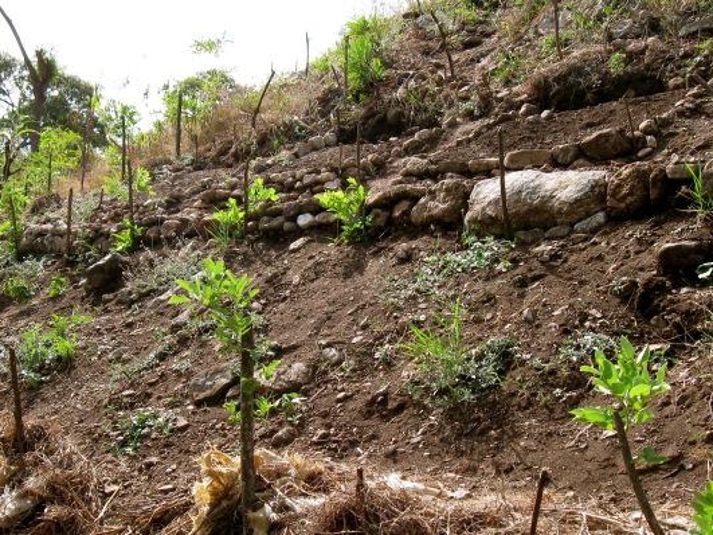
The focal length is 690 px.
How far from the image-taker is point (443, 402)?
9.80ft

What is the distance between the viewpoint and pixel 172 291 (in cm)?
486

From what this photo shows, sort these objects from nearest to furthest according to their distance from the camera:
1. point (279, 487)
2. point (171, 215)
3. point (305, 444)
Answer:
point (279, 487), point (305, 444), point (171, 215)

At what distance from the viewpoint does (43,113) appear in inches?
620

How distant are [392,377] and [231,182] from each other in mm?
3407

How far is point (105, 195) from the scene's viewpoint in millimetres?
7316

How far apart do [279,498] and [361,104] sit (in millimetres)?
4816

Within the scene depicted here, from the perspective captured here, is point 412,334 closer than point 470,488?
No

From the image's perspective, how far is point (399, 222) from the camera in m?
4.47

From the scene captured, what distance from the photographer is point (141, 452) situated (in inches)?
130

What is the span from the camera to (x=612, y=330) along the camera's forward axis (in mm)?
3009

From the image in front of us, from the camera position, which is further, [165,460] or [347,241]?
[347,241]

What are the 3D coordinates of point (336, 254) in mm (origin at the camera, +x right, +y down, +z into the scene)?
(-134, -84, 4549)

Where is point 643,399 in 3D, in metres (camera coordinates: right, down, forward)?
(0.70, 0.32, 1.71)

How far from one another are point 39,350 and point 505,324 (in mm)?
3138

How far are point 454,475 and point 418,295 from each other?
1259mm

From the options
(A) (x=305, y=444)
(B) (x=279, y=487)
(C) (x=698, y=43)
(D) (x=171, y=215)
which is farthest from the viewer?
(D) (x=171, y=215)

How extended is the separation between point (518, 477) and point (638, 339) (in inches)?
33.3

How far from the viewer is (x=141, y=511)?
2.74 metres

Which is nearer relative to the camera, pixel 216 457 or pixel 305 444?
pixel 216 457

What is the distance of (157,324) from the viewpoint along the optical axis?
180 inches

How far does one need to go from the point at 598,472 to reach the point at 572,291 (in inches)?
41.8

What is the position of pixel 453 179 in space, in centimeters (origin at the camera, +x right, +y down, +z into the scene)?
(63, -58, 456)
